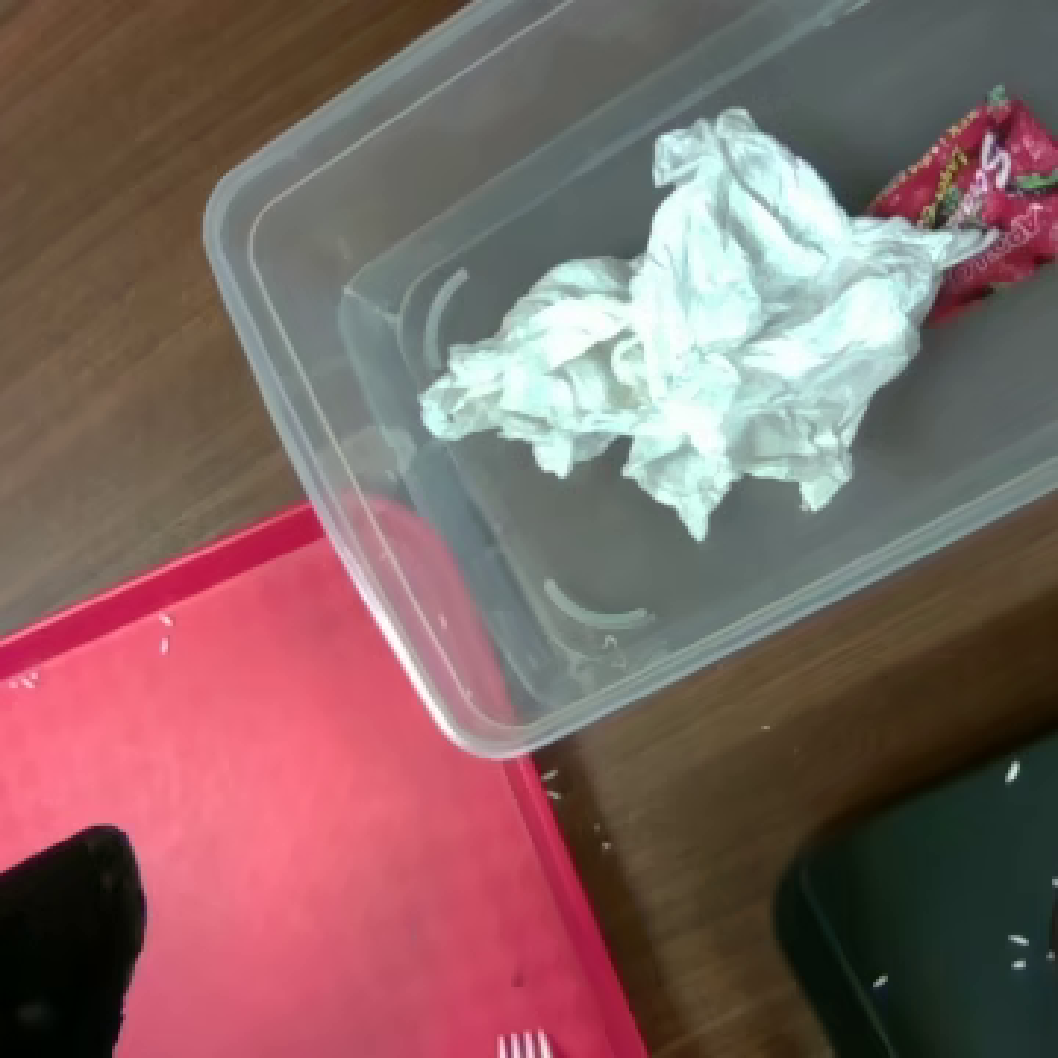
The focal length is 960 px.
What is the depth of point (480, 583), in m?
0.349
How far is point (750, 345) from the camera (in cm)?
30.5
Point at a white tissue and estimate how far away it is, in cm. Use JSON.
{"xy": [712, 348], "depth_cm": 30.4}
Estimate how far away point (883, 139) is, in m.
0.331
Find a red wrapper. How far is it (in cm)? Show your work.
Pixel: (994, 177)
Edges: (929, 154), (1030, 273)
Span in the image = sqrt((1030 - 929)^2 + (273 - 154)^2) = 156 px
Actual span ≈ 5.1 cm
Depth = focal length * actual span / span in the image = 960 * 5.1 / 156 = 31.4 cm
